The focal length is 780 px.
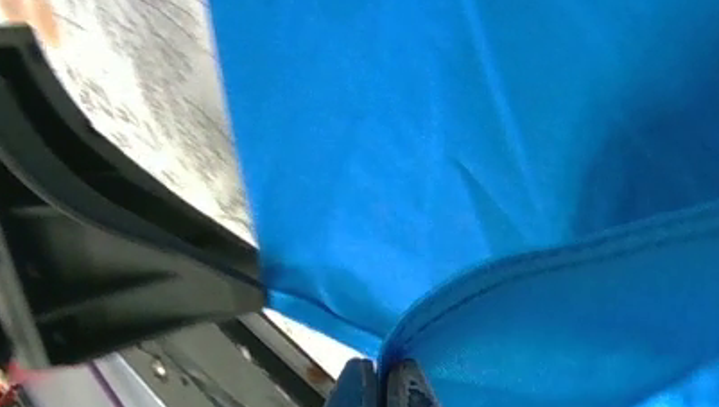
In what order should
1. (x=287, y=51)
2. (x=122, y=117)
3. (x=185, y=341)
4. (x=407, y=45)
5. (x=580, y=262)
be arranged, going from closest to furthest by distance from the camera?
(x=580, y=262) < (x=407, y=45) < (x=287, y=51) < (x=122, y=117) < (x=185, y=341)

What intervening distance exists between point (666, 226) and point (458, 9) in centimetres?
7.5

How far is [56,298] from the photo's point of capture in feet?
0.834

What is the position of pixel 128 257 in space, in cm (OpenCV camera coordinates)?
(-7.2, 1.7, 24.5)

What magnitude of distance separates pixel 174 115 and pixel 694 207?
224 mm

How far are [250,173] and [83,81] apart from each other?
0.510 ft

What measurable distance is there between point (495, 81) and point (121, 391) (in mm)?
440

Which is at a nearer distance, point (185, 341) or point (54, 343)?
point (54, 343)

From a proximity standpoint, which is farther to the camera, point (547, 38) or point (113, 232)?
point (113, 232)

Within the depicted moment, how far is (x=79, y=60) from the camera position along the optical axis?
0.381 meters

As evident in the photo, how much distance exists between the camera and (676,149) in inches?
6.62

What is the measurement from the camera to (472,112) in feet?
0.686

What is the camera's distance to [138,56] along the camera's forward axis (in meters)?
0.333

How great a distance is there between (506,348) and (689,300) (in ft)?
0.137

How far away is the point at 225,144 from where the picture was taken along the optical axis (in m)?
0.308

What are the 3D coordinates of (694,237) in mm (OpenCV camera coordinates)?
(72, 7, 164)

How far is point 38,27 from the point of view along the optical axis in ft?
1.323

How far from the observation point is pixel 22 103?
244 mm

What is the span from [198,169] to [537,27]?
187mm

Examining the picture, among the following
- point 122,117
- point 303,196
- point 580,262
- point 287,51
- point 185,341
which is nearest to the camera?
point 580,262

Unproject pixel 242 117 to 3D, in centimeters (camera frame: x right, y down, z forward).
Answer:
(-3.9, -2.9, 26.9)

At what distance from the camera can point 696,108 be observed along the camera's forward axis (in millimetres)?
162
